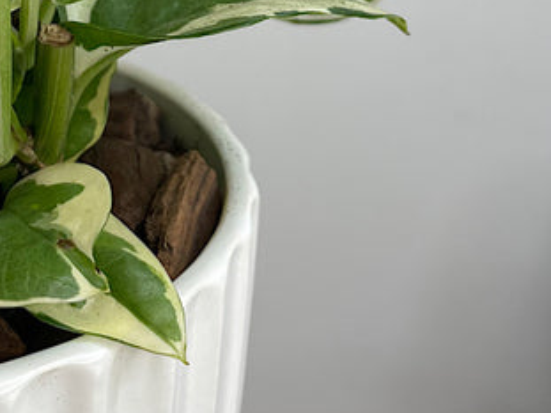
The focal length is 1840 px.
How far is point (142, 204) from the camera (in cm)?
41.5
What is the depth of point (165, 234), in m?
0.395
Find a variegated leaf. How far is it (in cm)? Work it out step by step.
Pixel: (204, 0)
Edges: (66, 11), (399, 18)
Span in pixels = sqrt((399 - 66)^2 + (18 - 11)^2) = 333 px
Real span: about 7.0 cm
Depth = focal length * real span / span in pixels = 1840 * 7.0 / 333 = 38.7 cm
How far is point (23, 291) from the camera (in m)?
0.341
